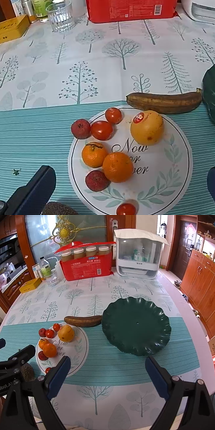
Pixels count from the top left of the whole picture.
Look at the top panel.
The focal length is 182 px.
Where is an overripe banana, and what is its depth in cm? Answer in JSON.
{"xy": [164, 102], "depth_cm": 30.7}
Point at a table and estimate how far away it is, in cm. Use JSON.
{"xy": [101, 58], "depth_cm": 42.2}
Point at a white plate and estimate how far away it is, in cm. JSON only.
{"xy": [169, 170], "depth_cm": 27.5}
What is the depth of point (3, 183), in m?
0.256
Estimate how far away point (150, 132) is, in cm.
26.3
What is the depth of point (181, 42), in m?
0.460
